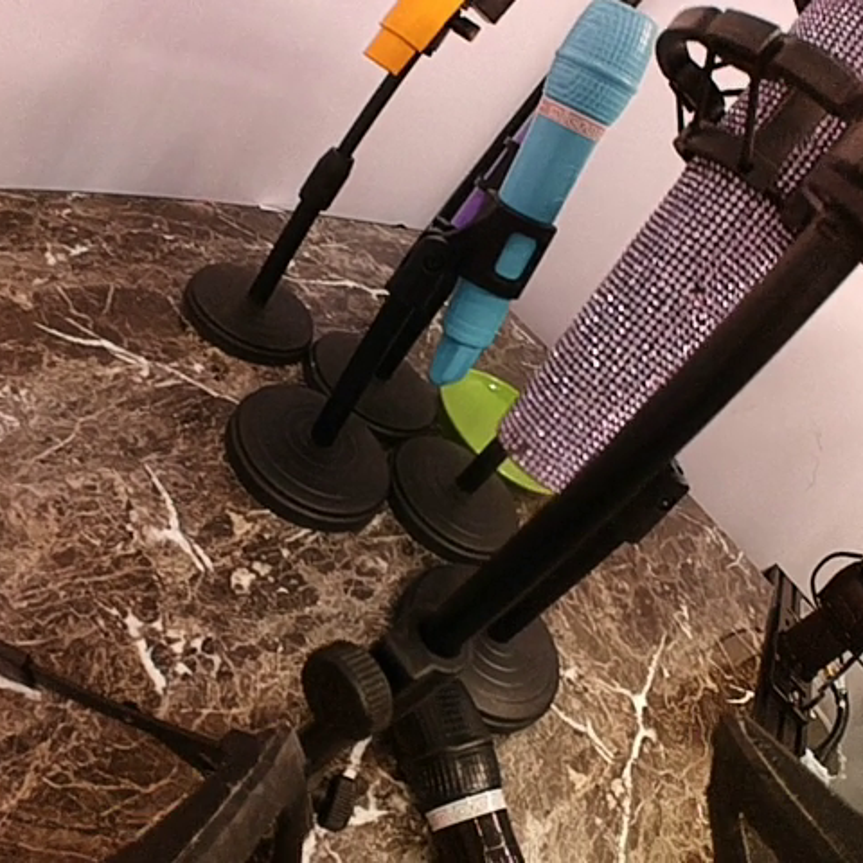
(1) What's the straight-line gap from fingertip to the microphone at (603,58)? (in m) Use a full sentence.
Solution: The microphone at (603,58) lies roughly 0.282 metres from the fingertips.
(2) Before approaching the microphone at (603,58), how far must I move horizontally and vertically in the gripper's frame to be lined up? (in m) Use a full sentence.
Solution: Aligning the claw with the microphone at (603,58) in gripper coordinates takes 0.047 metres to the right and 0.146 metres up.
